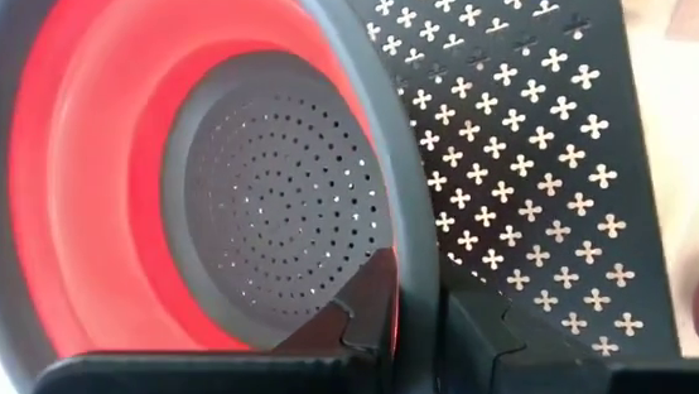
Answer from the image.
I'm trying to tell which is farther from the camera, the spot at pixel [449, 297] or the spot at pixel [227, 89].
The spot at pixel [227, 89].
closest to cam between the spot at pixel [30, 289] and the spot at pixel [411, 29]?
The spot at pixel [411, 29].
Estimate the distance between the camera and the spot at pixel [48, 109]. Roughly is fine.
About 0.17 meters.
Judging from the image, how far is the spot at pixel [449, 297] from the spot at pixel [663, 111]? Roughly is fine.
About 0.22 meters.
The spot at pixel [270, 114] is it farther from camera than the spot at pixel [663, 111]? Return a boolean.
False
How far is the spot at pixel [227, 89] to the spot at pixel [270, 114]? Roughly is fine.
About 0.02 meters.
